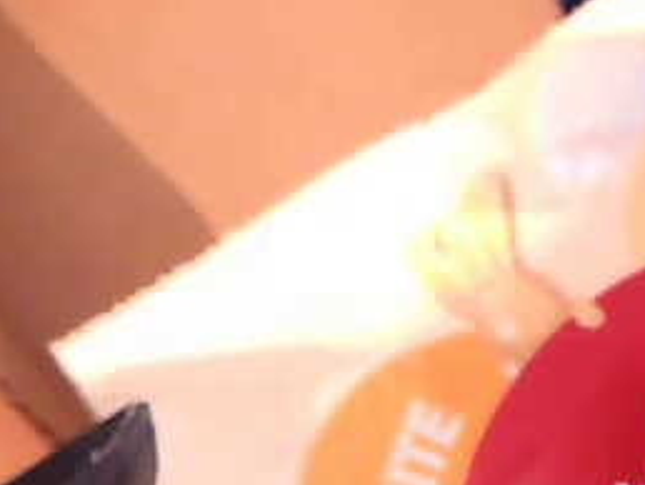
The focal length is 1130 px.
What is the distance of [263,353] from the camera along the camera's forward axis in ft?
0.492

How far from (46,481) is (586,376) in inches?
3.20

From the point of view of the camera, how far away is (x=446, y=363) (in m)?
0.155

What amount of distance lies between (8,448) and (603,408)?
5.96 inches

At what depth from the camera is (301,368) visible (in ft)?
0.495

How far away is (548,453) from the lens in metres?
0.158

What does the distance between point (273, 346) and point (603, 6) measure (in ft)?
0.228

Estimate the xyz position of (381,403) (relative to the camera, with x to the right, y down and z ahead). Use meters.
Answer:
(0.008, 0.022, 0.152)

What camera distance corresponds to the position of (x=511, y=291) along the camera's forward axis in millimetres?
158

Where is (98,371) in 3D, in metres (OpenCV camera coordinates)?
(-0.028, 0.016, 0.145)

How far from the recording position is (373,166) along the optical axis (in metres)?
0.157

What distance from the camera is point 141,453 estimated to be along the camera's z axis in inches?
5.00

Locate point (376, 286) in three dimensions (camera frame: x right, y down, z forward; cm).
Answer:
(0.7, 0.6, 15.4)

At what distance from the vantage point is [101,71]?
0.915ft

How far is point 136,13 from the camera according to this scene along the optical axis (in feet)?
0.948
